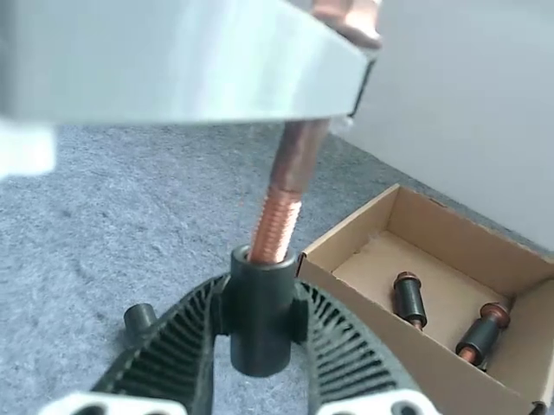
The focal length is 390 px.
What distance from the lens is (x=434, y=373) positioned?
22.0 cm

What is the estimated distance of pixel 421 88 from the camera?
45.9 cm

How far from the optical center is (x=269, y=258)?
0.105 m

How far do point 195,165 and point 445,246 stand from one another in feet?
0.873

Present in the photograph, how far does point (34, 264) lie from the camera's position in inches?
10.68

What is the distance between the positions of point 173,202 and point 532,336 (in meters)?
0.298

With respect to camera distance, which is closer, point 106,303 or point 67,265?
point 106,303

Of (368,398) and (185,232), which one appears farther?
(185,232)

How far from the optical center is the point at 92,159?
400mm

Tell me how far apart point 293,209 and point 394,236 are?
287mm

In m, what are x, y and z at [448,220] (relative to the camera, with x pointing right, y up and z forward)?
(0.138, -0.010, 0.333)

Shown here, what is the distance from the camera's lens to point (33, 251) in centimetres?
28.1

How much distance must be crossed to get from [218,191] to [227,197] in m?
0.013

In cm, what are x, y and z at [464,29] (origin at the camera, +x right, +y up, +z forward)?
(18.6, 18.6, 40.9)

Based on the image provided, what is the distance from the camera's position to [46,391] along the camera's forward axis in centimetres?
20.1

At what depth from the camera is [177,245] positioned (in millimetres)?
313
